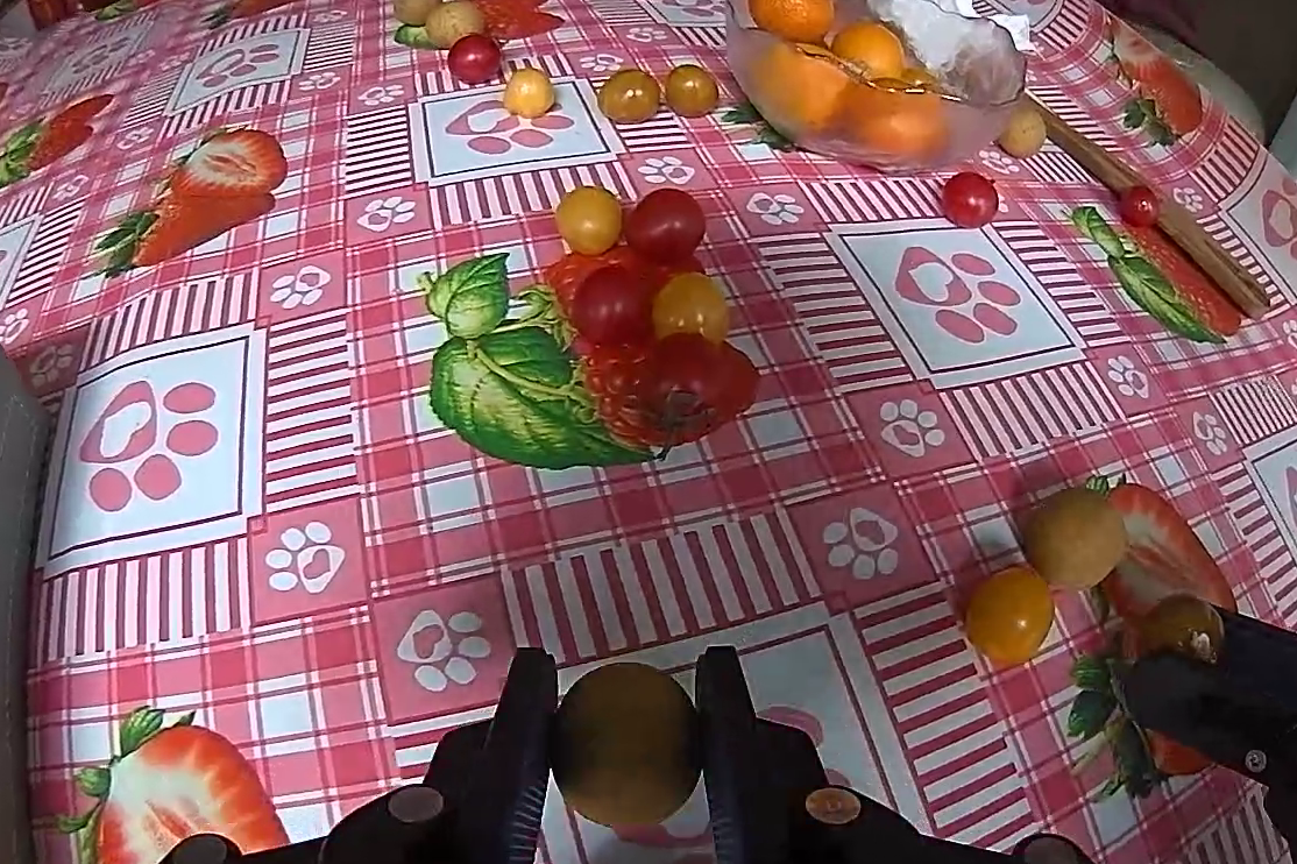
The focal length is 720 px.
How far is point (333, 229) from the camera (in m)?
0.214
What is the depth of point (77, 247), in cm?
21.2
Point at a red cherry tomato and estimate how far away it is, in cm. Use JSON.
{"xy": [667, 221], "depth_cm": 19.7}
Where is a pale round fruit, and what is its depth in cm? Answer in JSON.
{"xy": [1075, 542], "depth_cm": 14.7}
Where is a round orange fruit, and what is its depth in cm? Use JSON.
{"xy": [791, 6], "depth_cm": 23.1}
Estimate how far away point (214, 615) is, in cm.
14.5
